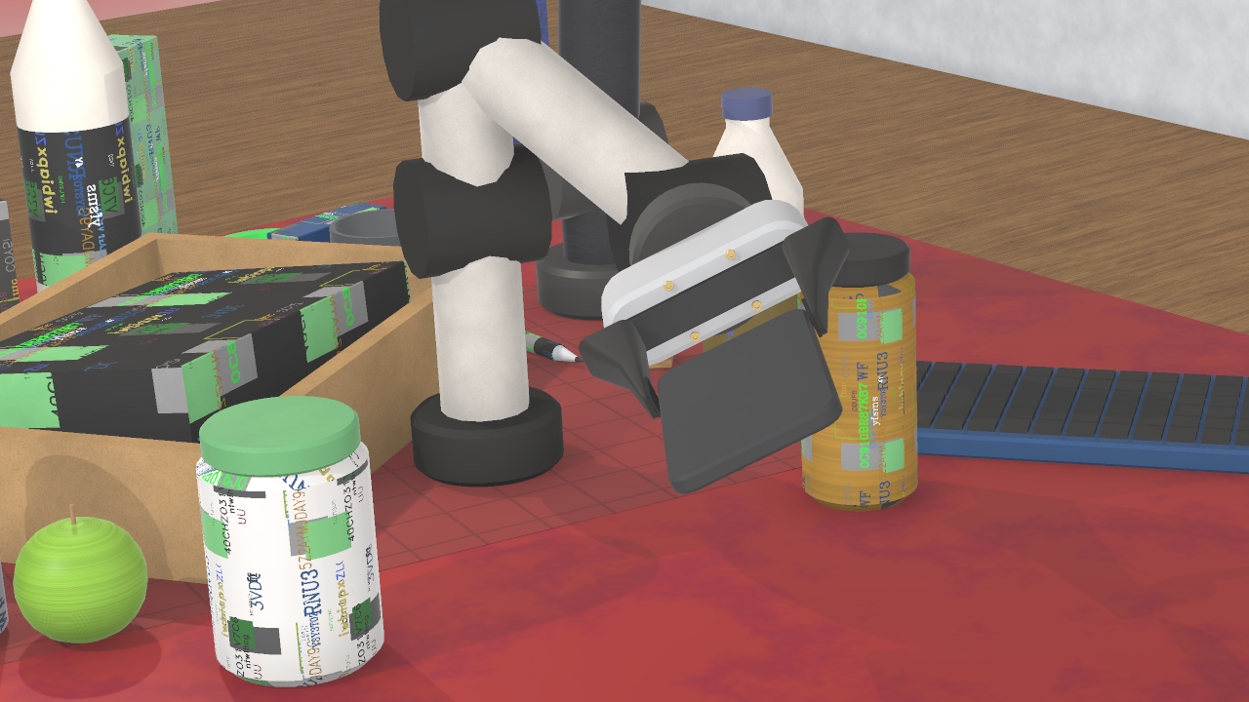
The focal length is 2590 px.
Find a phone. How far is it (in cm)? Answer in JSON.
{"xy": [745, 401], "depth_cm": 107.9}
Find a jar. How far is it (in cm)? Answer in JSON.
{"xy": [868, 381], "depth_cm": 140.6}
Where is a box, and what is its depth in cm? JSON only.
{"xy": [190, 347], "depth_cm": 144.2}
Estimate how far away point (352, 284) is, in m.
1.595
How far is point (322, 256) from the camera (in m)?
1.721
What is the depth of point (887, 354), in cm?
140.4
